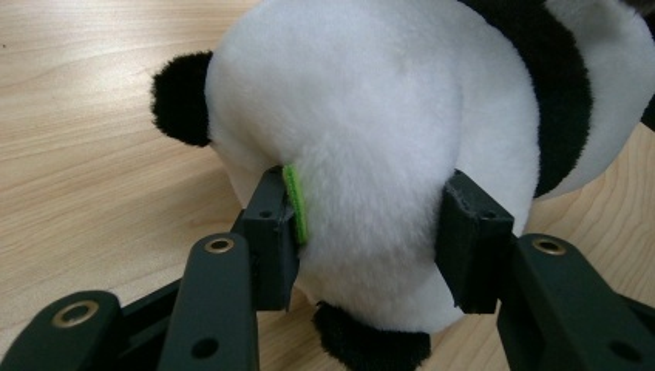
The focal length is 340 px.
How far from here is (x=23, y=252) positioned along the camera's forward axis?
12.6cm

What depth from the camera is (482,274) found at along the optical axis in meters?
0.071

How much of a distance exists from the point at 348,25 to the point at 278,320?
0.379ft

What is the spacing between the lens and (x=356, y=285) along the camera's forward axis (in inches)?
3.40

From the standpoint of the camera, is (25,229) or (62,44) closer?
(25,229)

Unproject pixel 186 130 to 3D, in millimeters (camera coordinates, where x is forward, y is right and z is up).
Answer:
(111, -47, 18)

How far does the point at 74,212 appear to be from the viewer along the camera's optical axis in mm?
140

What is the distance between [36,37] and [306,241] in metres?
0.211

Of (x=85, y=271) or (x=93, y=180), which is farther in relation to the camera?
(x=93, y=180)

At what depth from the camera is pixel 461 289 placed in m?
0.074

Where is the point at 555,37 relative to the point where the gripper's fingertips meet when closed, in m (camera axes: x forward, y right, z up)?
(0.010, 0.073, 0.056)

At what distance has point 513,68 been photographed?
0.102 m

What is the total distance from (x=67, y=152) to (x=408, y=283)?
16.2 cm

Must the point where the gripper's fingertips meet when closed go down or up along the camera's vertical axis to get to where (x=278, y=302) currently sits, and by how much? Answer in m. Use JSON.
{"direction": "down", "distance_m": 0.025}

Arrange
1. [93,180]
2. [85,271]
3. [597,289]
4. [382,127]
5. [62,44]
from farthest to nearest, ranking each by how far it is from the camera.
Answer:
[62,44]
[93,180]
[85,271]
[382,127]
[597,289]

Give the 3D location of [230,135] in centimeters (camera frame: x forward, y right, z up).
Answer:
(10.3, -3.0, 1.6)

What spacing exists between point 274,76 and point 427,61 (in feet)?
0.131

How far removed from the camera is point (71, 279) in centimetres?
12.6

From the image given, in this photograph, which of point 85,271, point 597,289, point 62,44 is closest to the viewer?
point 597,289

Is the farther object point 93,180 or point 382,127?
point 93,180

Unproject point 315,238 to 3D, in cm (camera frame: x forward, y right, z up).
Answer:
(8.5, -0.3, -1.3)

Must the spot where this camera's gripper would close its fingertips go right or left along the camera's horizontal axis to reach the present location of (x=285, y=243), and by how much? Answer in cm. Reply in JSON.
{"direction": "left", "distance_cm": 2.0}

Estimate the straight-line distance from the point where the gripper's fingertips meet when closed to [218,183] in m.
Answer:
0.088

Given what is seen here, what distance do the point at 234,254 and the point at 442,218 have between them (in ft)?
0.165

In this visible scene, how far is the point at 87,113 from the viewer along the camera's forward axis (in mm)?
169

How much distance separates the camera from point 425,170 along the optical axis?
0.271 feet

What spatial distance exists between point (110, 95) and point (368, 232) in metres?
0.172
